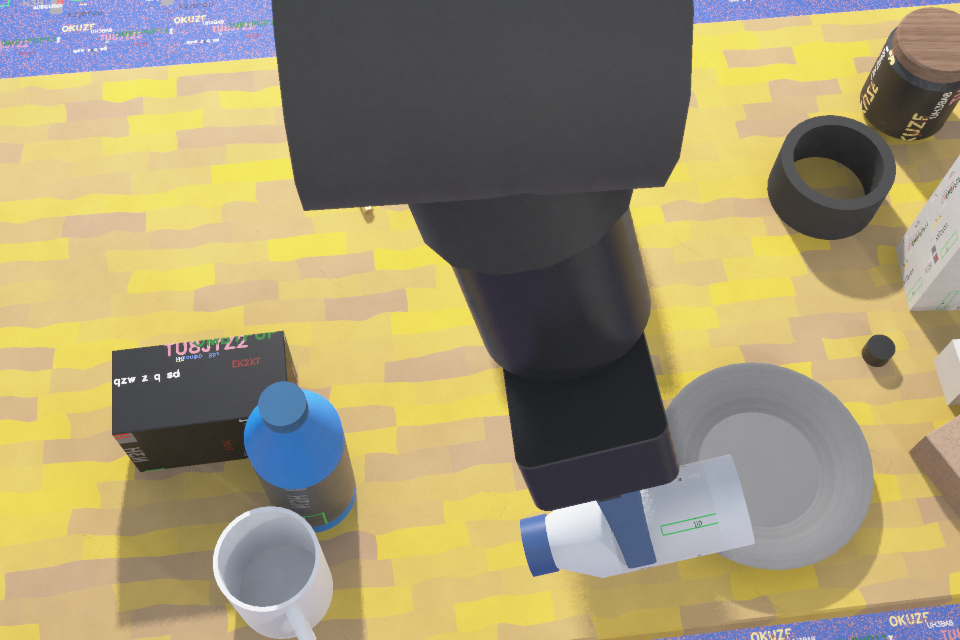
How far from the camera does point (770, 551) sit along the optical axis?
829 mm

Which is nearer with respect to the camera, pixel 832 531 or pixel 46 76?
pixel 832 531

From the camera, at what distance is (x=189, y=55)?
192.2 centimetres

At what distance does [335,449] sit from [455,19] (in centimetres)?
47.4

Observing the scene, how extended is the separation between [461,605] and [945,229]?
0.47 meters

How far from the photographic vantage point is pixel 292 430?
0.71m

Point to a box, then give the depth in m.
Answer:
[193,397], 0.802 m

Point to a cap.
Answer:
[878,350]

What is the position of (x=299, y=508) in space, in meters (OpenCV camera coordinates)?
(-0.126, 0.132, 0.788)

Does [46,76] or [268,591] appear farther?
[46,76]

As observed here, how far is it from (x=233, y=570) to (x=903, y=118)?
677 millimetres

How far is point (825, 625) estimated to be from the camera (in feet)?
4.96

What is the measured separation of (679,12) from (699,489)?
0.974 ft

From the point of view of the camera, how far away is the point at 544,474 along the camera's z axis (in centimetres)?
41.8

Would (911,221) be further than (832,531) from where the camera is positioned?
Yes

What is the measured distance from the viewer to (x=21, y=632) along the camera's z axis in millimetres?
806

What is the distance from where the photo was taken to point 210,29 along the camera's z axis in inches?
76.72

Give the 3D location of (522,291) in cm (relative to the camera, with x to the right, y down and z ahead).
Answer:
(1.5, -1.0, 39.9)

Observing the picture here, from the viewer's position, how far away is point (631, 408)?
42.1 centimetres
